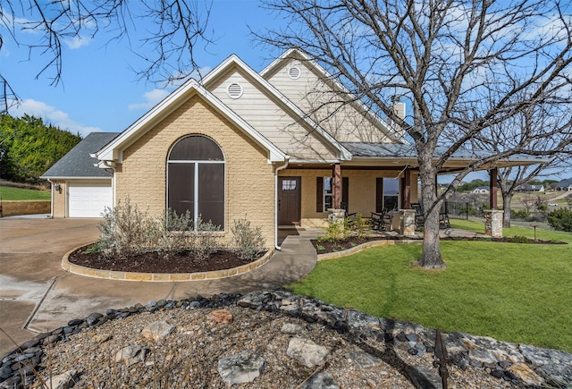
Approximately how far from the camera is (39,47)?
2736 millimetres

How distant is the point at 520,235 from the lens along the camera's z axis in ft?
43.5

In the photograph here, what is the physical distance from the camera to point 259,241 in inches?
353

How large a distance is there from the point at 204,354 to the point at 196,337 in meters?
0.38

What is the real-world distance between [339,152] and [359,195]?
14.3 ft

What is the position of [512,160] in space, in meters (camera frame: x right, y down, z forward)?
(8.91, -1.34, 11.62)

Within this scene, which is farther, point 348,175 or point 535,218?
point 535,218

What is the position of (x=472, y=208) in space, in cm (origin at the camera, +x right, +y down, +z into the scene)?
(1695, 130, 2688)

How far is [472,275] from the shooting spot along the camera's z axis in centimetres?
720

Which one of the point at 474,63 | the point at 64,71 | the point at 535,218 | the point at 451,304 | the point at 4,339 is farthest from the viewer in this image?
the point at 535,218

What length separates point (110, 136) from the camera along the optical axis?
22.5 m

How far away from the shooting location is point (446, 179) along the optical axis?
588 inches

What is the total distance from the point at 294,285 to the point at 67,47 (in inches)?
209

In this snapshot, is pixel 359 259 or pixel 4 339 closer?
pixel 4 339

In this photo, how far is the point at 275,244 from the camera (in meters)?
9.30

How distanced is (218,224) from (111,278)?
3265mm

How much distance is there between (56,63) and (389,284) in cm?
660

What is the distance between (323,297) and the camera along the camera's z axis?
562cm

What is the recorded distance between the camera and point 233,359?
326 cm

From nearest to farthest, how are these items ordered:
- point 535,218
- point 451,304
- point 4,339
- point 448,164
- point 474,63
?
1. point 4,339
2. point 451,304
3. point 474,63
4. point 448,164
5. point 535,218

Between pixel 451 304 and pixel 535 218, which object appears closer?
pixel 451 304

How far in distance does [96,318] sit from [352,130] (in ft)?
43.2

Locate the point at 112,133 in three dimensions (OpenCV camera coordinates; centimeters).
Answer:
(-1367, -478, 2323)
